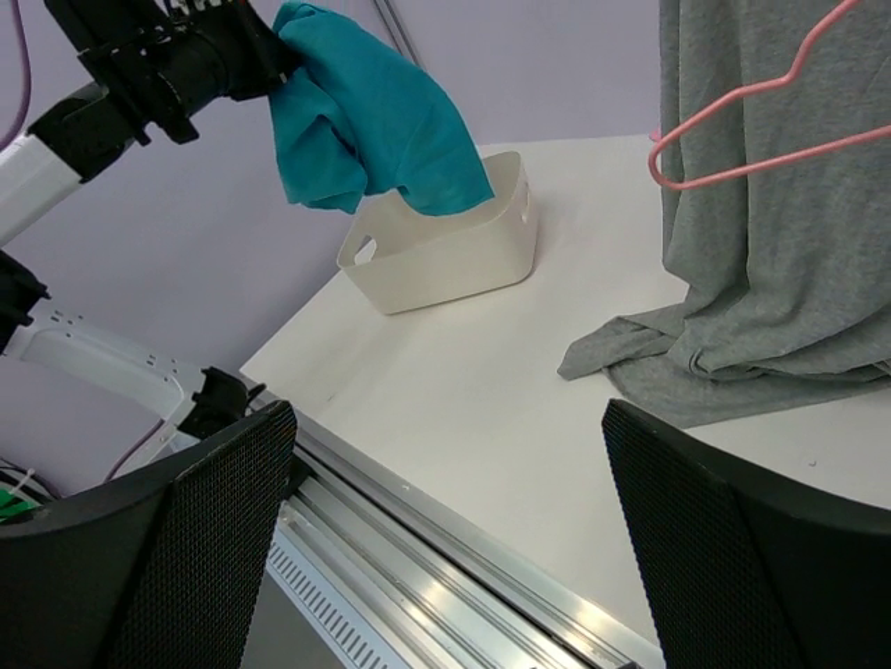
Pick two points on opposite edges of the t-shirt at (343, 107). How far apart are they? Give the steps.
Actual size ≈ 20.8 cm
Edge pixels: (270, 106), (457, 109)
Apparent size = sqrt((457 - 270)^2 + (109 - 106)^2) = 187 px
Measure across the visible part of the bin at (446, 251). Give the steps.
Actual size ≈ 29.8 cm
Edge pixels: (340, 268), (535, 210)
Apparent size = sqrt((535 - 340)^2 + (268 - 210)^2) = 203 px
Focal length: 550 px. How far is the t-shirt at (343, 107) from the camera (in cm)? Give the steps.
Distance = focal length * actual size / apparent size = 550 * 20.8 / 187 = 61.2 cm
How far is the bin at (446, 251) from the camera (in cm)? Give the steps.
Distance = focal length * actual size / apparent size = 550 * 29.8 / 203 = 80.7 cm
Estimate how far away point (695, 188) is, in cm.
42.2
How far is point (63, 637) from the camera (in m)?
0.064
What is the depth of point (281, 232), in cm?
103.1
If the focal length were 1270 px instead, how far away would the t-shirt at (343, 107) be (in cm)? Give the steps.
Distance = focal length * actual size / apparent size = 1270 * 20.8 / 187 = 141.3 cm
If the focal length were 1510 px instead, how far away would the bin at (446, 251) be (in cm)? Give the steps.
Distance = focal length * actual size / apparent size = 1510 * 29.8 / 203 = 221.7 cm
